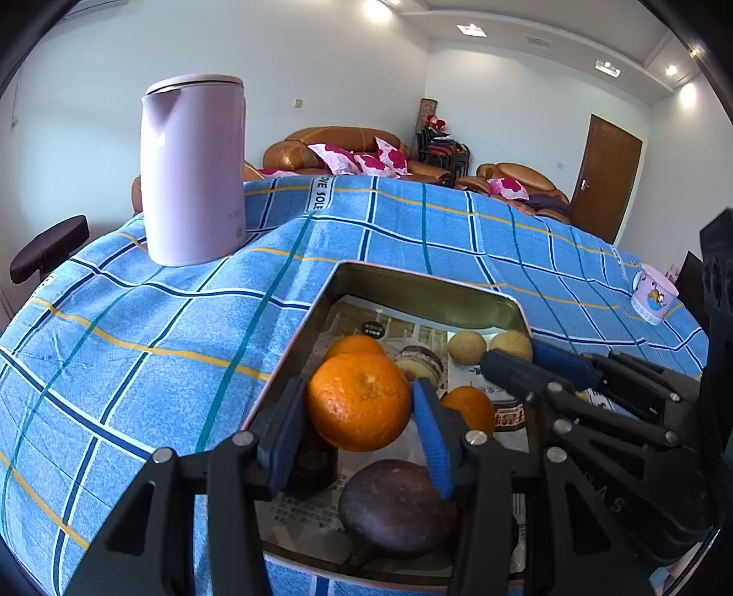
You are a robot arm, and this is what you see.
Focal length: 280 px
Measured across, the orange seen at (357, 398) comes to 0.04 metres.
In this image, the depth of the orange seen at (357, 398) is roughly 0.10 metres.
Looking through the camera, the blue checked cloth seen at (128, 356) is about 0.16 metres away.
